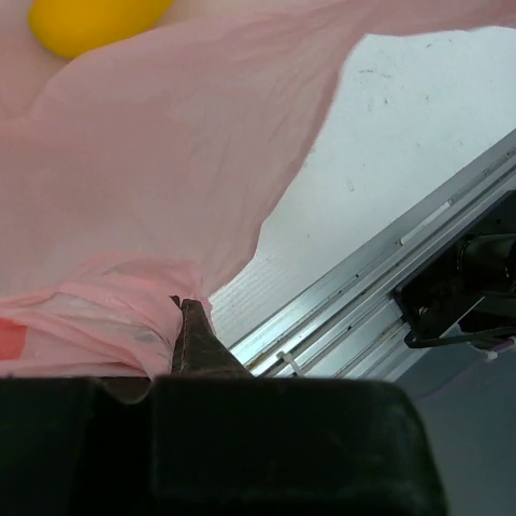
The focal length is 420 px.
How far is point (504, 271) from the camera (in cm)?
38.8
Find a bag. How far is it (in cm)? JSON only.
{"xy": [49, 196], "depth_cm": 34.5}
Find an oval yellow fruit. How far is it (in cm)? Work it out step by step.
Pixel: (71, 27)
Edge pixels: (31, 29), (148, 29)
Apparent span = 148 - 31 = 117 px
Actual span: about 9.2 cm
Depth = focal length * actual span / apparent span = 420 * 9.2 / 117 = 33.0 cm
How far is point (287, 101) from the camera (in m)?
0.374
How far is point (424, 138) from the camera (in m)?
0.434
